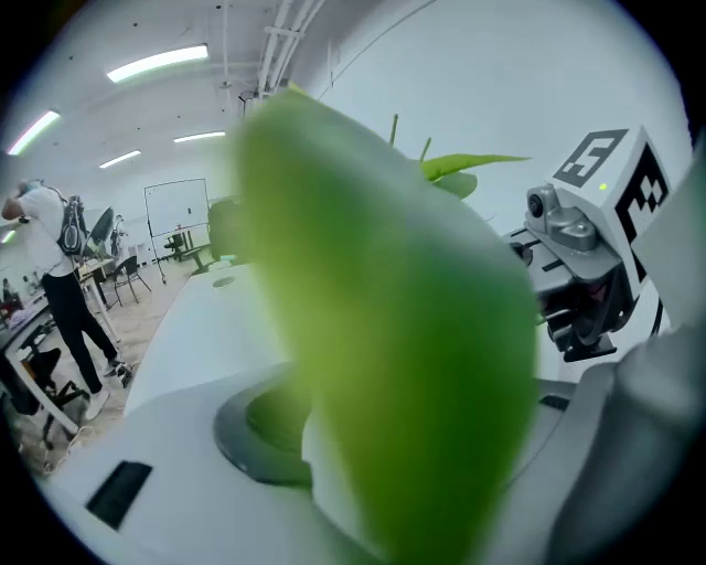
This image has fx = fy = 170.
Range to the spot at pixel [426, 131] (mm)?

Approx. 602 mm.

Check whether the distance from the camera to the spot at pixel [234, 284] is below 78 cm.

Yes.

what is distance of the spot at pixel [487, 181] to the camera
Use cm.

Approx. 48 cm.

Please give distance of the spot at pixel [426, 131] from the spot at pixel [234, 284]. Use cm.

Approx. 97 cm.

